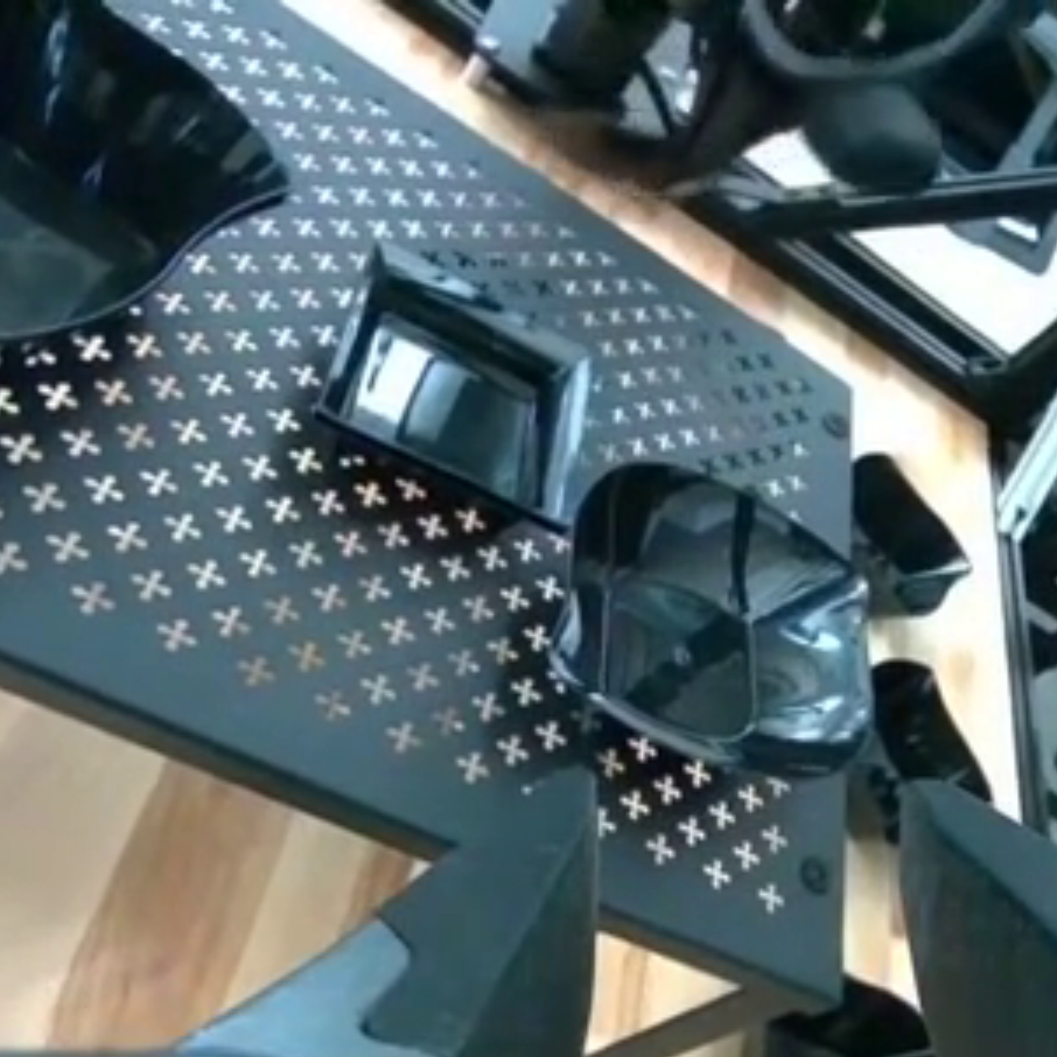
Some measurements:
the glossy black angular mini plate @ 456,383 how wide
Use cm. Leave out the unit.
6.1
